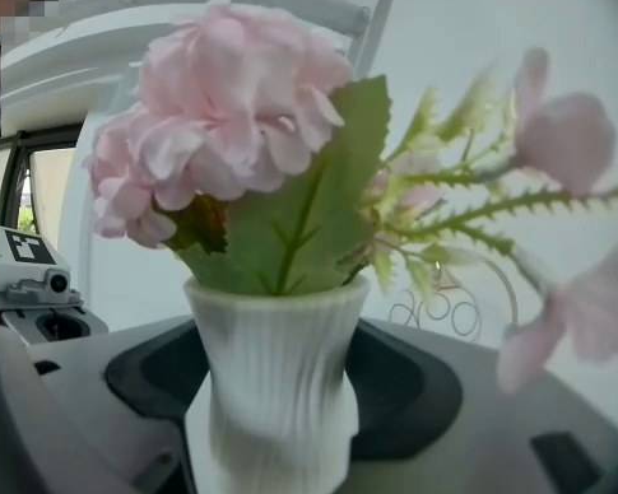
Input: Would pixel 358,59 be more than 100 cm from the camera in this shot?
[A] No [B] Yes
Output: A
Input: is the camera less than 3.7 cm away from the ribbed white vase @ 278,401
[A] Yes [B] No
Output: B
Input: I'd like the distance from the camera to pixel 204,257.
[A] 1.4 cm [B] 2.2 cm [C] 5.8 cm [D] 3.6 cm
Output: C
Input: Tell which is farther away: pixel 402,112 or pixel 179,320.
[A] pixel 179,320 [B] pixel 402,112
Output: B
Input: Need depth of pixel 403,318 from the camera.
[A] 14.6 cm [B] 24.3 cm [C] 5.3 cm [D] 8.8 cm
Output: B
Input: Pixel 258,288 closer than pixel 130,250?
[A] No [B] Yes
Output: B
